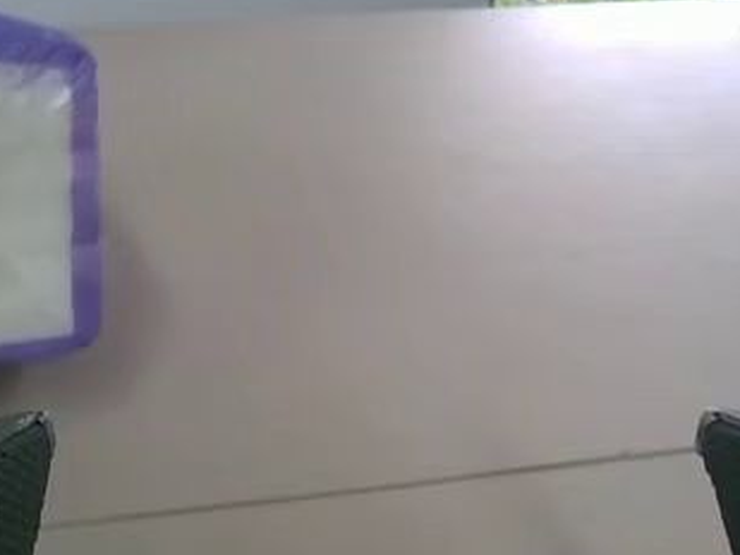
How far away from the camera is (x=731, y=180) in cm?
33.5

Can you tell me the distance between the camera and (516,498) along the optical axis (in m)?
0.185

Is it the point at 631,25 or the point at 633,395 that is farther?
the point at 631,25

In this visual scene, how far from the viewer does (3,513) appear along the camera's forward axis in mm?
83

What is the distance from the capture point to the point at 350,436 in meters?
0.201

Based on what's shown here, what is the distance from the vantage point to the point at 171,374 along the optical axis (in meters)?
0.219

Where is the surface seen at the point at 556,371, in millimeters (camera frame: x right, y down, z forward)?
(44, 23, 227)

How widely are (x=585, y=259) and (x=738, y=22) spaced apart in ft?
0.956

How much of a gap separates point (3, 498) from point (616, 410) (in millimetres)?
158

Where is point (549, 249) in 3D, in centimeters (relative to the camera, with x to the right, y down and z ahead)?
(5.2, -0.8, 28.7)

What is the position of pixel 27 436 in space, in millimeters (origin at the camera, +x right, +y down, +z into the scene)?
(-35, 16, 92)

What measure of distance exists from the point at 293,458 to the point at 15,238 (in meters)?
0.071

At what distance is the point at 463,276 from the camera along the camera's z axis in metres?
0.270

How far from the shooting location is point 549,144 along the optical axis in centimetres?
36.3

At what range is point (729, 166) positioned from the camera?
0.345 m

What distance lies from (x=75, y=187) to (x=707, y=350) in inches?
6.09

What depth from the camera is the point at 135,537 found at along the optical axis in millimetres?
168

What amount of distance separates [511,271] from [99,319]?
12.5cm

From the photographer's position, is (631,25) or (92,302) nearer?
(92,302)

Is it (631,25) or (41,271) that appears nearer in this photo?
(41,271)

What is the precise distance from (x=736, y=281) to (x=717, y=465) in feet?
0.602
